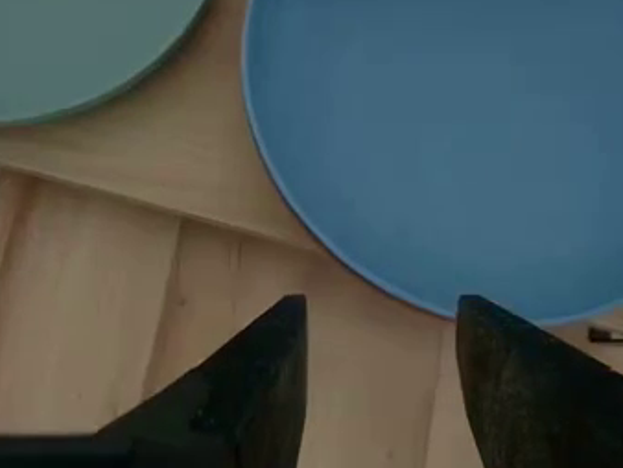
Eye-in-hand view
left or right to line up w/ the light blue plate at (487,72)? Right
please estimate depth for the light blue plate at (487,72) 25.4cm
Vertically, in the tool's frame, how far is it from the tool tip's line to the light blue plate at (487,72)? Up: 3.0cm
